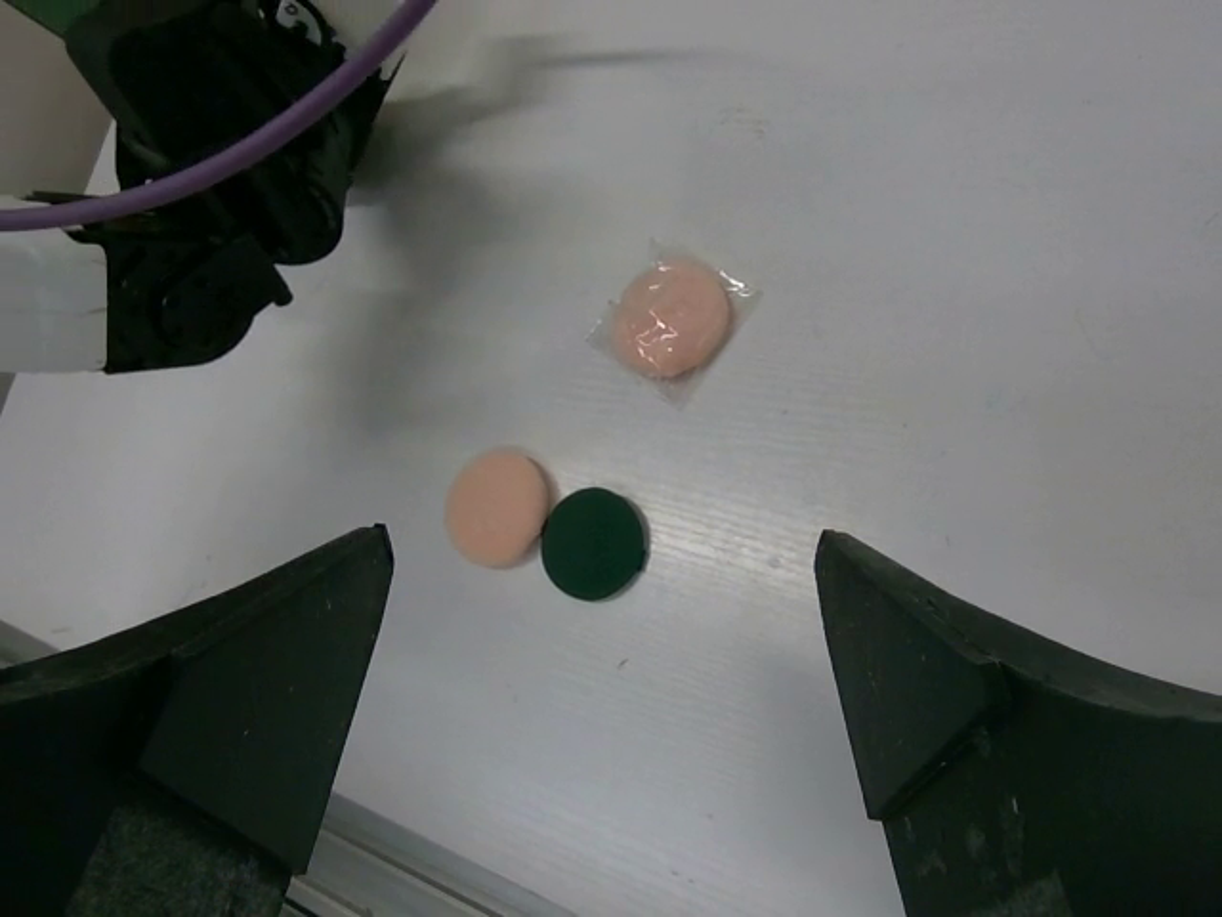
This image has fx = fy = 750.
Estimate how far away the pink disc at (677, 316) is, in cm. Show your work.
True size ≈ 6.1 cm
Opposite edges: (613, 349), (725, 292)
Apparent size = √((725 − 613)² + (349 − 292)²) = 126 px
Distance from the camera = focal length × true size ÷ apparent size = 750 × 6.1 ÷ 126 = 36.3 cm
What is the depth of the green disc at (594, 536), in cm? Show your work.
True size ≈ 5.1 cm
Opposite edges: (594, 490), (594, 600)
Apparent size = 600 − 490 = 110 px
Distance from the camera = focal length × true size ÷ apparent size = 750 × 5.1 ÷ 110 = 34.8 cm
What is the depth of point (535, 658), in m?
0.355
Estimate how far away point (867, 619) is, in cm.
11.6
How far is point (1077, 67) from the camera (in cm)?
32.3
